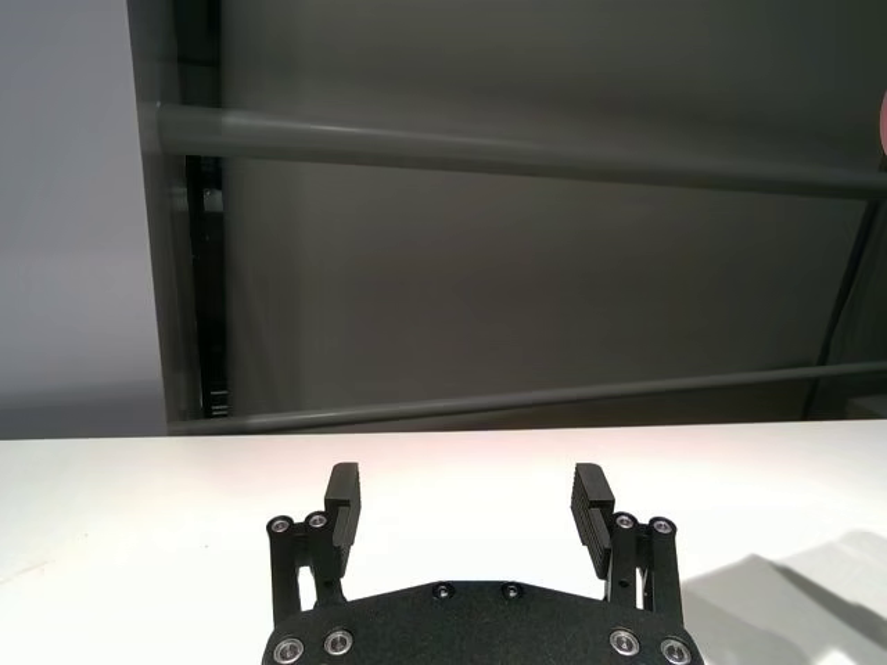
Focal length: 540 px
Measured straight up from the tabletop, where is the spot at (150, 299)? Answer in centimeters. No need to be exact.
~10 cm
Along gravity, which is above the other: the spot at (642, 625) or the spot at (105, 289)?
the spot at (642, 625)
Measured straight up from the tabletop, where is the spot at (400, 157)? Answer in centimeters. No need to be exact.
~21 cm
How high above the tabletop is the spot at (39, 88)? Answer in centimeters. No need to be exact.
~25 cm
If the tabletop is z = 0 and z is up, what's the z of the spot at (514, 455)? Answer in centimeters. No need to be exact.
~0 cm
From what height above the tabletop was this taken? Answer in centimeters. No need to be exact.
~24 cm
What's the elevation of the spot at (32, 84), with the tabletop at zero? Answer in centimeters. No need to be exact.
~25 cm
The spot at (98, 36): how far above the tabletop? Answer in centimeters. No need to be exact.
~29 cm
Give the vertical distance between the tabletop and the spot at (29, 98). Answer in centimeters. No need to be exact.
~24 cm
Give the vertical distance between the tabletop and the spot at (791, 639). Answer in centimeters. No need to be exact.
~0 cm
